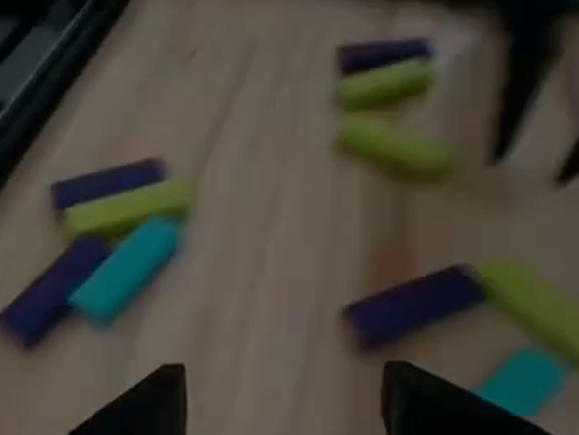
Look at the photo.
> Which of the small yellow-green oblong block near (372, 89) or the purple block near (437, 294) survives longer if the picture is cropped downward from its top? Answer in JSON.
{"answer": "the purple block"}
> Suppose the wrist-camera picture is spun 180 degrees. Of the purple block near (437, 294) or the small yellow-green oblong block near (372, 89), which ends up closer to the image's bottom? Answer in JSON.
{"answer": "the small yellow-green oblong block"}
